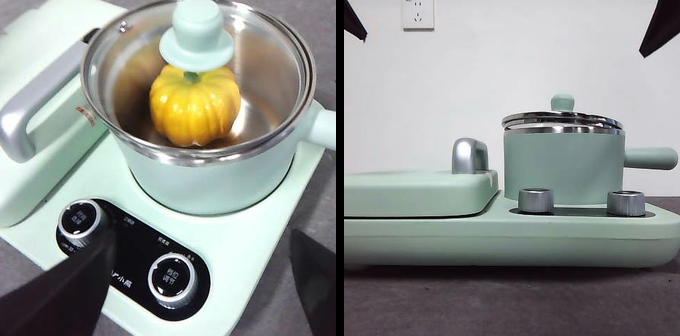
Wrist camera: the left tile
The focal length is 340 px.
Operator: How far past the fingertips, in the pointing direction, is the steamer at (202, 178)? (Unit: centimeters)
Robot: 10 cm
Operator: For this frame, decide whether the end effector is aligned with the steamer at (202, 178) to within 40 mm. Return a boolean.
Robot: true
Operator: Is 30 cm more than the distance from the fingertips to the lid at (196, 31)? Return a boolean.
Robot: true
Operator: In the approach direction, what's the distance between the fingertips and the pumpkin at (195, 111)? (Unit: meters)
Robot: 0.17 m
